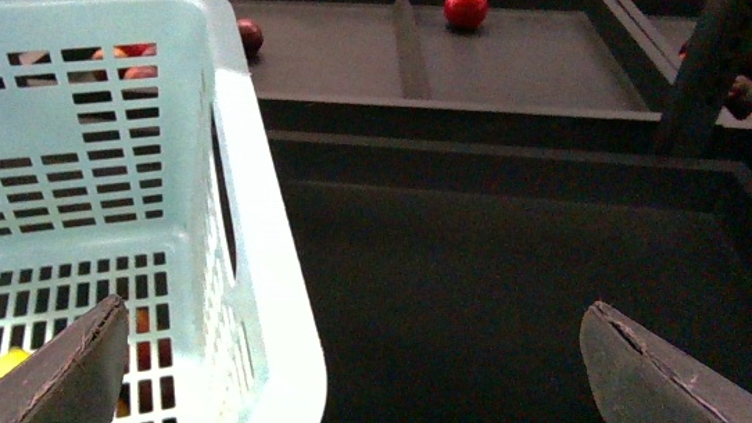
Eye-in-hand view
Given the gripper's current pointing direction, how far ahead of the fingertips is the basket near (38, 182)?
258 mm.

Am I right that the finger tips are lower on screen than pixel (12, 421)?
No.

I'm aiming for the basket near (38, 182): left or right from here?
Left.

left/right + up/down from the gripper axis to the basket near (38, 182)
Left by 196 mm / down by 114 mm.

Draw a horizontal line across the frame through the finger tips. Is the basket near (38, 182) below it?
No.

